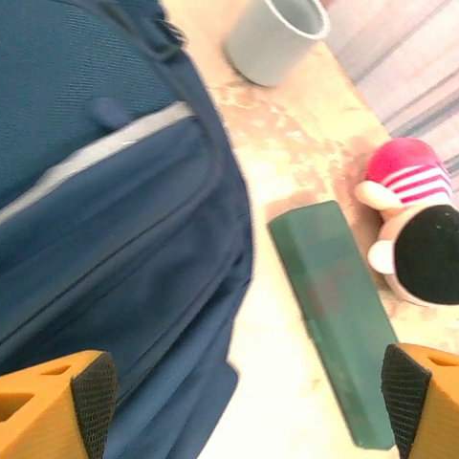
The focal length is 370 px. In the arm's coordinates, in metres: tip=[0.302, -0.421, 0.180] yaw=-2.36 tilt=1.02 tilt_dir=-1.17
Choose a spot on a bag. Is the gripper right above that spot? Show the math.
Bag: pixel (96, 209)
Spot straight below the gripper: (150, 380)
Gap right in the picture ≈ -0.035 m
Gap up in the picture ≈ 0.063 m
Picture right, in the arm's axes = (cos(yaw), sin(yaw)) = (cos(-2.36), sin(-2.36)) = (-0.710, -0.704)
Picture up, in the arm's axes = (-sin(yaw), cos(yaw)) = (0.704, -0.710)
Move = gap right · picture right + gap up · picture up = -0.035 · (-0.710, -0.704) + 0.063 · (0.704, -0.710) = (0.069, -0.020) m
Target = tip + move = (0.302, -0.421) + (0.069, -0.020) = (0.371, -0.441) m
Distance to move = √(0.069² + (-0.020)²) = 0.072 m
Lined up (within 0.02 m)? 0.072 ≥ 0.02, so no
